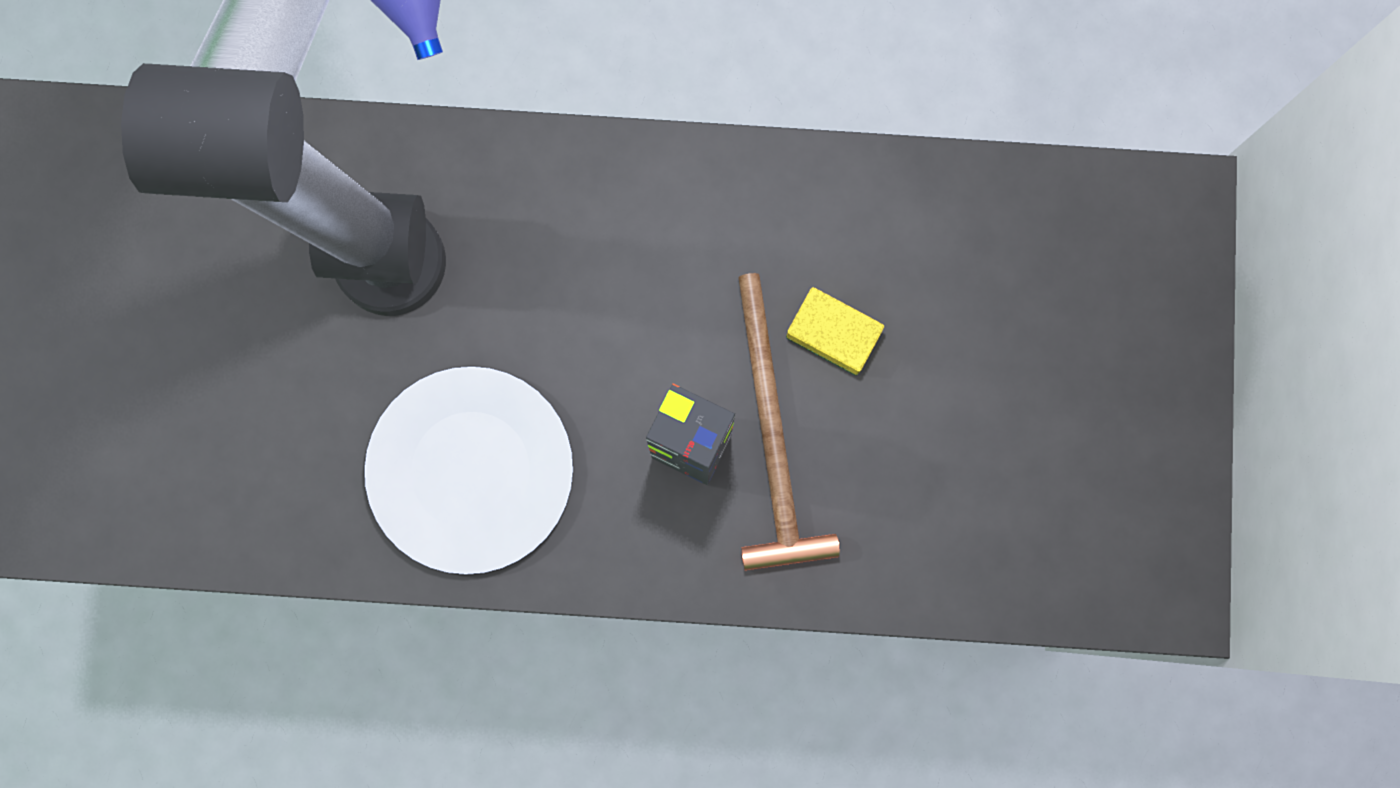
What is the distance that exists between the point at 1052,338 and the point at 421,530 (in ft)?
2.533

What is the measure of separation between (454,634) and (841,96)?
1205 mm

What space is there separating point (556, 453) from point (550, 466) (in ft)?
0.054

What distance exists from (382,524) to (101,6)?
5.229 ft

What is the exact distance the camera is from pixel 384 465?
1.770 metres

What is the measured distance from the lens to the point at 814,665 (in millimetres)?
2680

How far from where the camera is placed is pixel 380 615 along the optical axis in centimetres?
269.2

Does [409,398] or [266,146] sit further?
[409,398]

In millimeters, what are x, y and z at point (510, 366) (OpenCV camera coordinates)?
(-223, -32, 1800)

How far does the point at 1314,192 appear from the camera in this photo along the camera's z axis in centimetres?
159.0

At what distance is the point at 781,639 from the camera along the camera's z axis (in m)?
2.686

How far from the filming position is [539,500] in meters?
1.767

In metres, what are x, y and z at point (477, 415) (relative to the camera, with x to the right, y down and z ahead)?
(-0.260, 0.025, 1.788)

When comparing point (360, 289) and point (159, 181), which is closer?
point (159, 181)

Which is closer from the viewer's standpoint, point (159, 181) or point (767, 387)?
point (159, 181)

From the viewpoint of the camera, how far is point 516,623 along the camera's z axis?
2.690 metres

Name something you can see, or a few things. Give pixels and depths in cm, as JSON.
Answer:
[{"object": "box", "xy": [690, 434], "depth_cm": 157.7}, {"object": "hammer", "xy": [774, 448], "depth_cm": 176.1}]

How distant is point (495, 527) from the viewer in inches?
69.58
